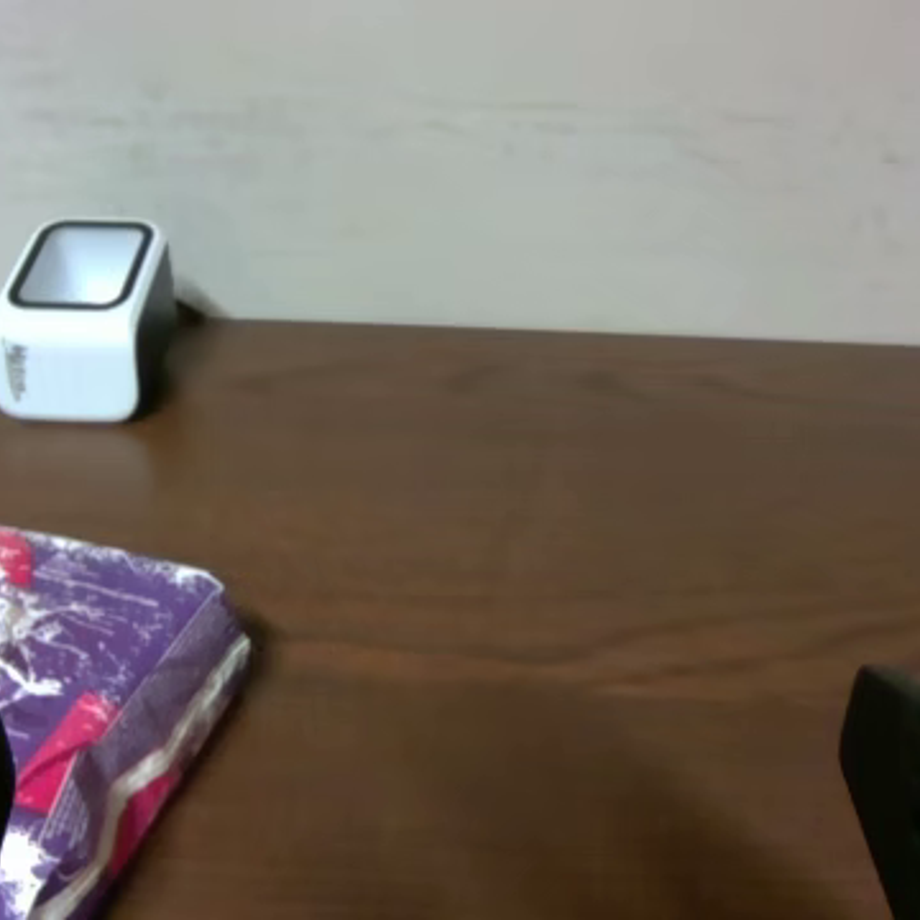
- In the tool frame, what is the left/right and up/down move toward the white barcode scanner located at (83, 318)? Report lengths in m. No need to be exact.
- 0.18 metres left / 0.05 metres down
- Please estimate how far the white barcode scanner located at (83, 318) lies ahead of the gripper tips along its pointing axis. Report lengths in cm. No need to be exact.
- 38 centimetres
